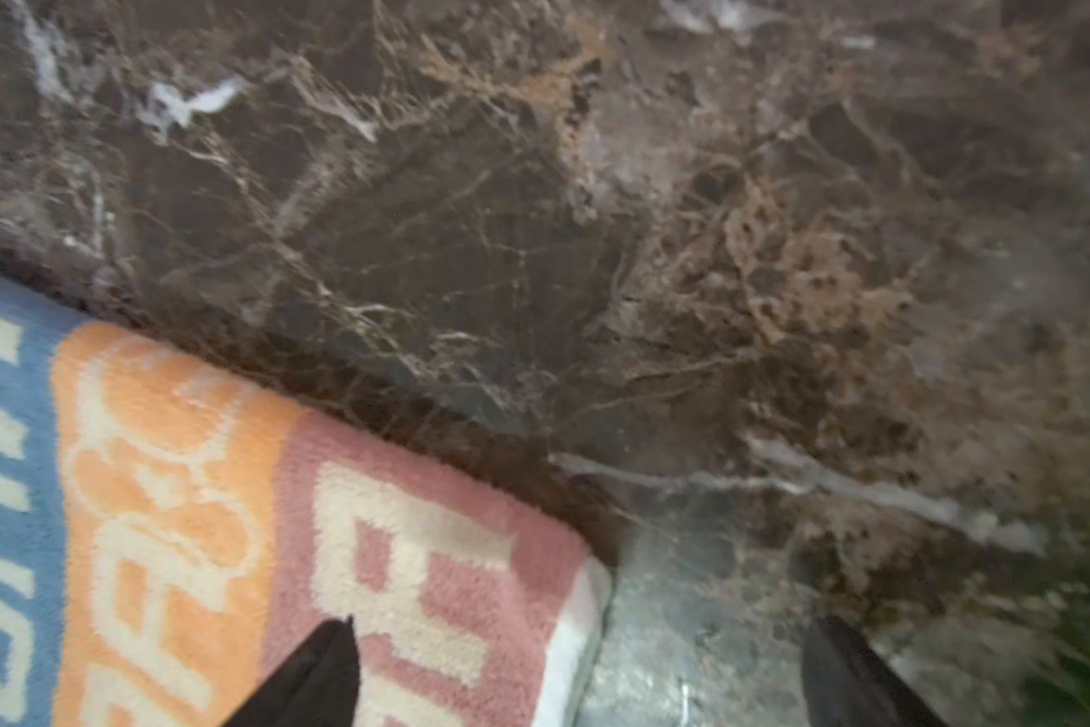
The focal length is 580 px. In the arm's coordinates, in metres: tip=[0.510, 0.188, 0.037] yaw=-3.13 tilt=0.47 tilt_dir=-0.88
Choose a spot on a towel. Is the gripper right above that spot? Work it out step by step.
Towel: at (69, 527)
Going straight down, the gripper lands at: (589, 612)
Error right in the picture ≈ -0.139 m
Error up in the picture ≈ -0.004 m
Picture right, in the arm's axes = (cos(yaw), sin(yaw)) = (cos(-3.13), sin(-3.13)) = (-1.000, -0.012)
Picture up, in the arm's axes = (-sin(yaw), cos(yaw)) = (0.012, -1.000)
Move = error right * picture right + error up * picture up = -0.139 * (-1.000, -0.012) + (-0.004) * (0.012, -1.000) = (0.139, 0.006) m
New position = tip + move = (0.510, 0.188) + (0.139, 0.006) = (0.649, 0.194) m
Distance to move = sqrt(0.139^2 + 0.006^2) = 0.139 m
Lined up (within 0.02 m)? 0.139 >= 0.02, so no
